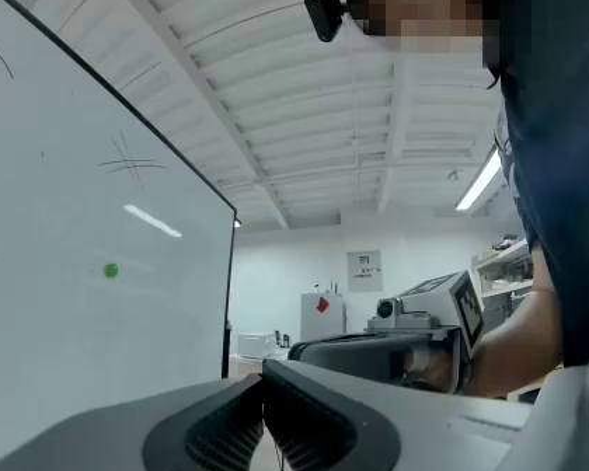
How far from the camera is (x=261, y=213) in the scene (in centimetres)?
357.6

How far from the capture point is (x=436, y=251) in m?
3.036

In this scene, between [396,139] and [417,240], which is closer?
[396,139]

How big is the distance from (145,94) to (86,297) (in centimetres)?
194.0

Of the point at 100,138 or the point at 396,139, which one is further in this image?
the point at 396,139

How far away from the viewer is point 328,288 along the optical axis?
3.132m

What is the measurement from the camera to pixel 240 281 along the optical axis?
3425mm

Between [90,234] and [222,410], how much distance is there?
19.16 inches

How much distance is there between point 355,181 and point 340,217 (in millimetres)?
867

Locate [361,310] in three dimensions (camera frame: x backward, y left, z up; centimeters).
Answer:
(-290.2, -97.9, -105.8)

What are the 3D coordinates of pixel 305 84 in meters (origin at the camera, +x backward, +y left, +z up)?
(-1.620, -0.118, 1.264)

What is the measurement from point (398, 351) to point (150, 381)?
0.612 metres

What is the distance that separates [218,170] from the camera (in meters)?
2.517

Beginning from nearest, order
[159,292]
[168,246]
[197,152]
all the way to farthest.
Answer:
[159,292]
[168,246]
[197,152]

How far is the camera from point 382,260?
312.0 cm

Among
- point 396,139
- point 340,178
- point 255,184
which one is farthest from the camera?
point 340,178

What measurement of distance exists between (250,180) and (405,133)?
1.779m

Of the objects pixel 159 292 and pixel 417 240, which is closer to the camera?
pixel 159 292

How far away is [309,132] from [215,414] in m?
2.347

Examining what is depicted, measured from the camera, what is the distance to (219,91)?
62.74 inches

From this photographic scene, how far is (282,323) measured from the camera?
307.3 cm

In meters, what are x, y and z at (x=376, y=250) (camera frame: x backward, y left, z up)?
(-3.186, -1.255, -0.209)

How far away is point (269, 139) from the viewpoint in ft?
7.101
